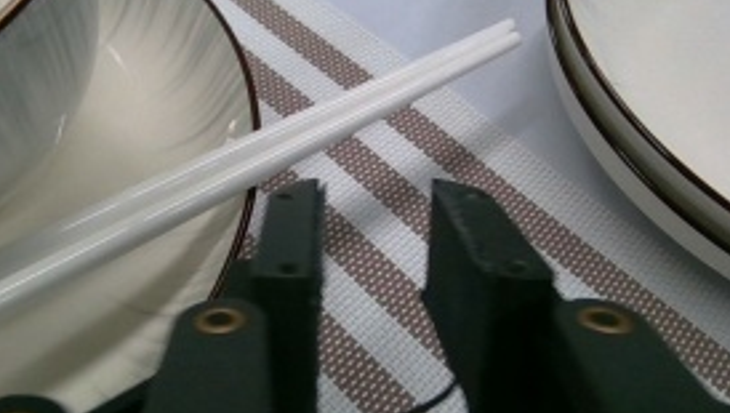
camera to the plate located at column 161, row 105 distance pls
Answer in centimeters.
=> 16.1 cm
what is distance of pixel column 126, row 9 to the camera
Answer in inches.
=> 6.6 in
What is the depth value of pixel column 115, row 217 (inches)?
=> 4.4 in
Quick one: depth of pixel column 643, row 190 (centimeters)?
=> 14.4 cm
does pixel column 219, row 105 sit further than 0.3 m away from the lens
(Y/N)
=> N
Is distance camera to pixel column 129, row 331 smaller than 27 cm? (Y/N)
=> Y
